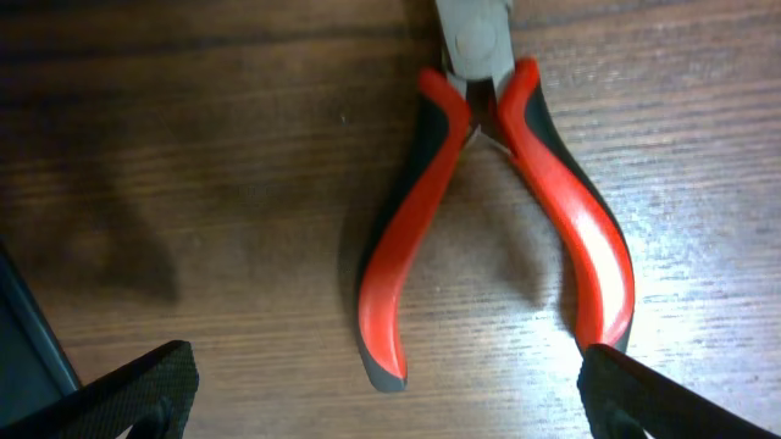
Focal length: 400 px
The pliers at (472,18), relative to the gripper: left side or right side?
right

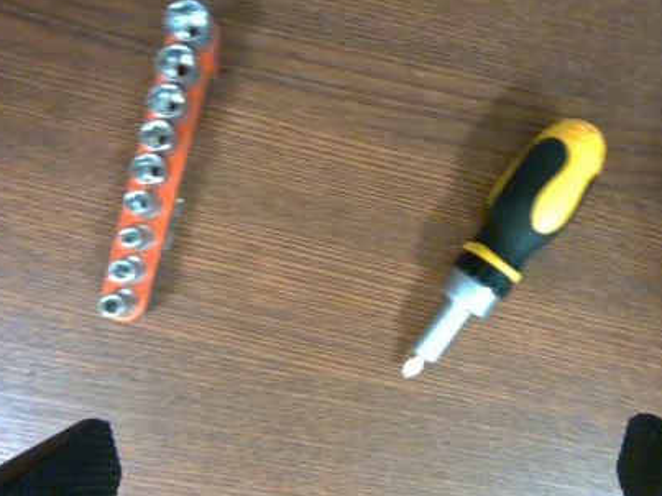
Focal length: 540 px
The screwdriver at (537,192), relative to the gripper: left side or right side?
right

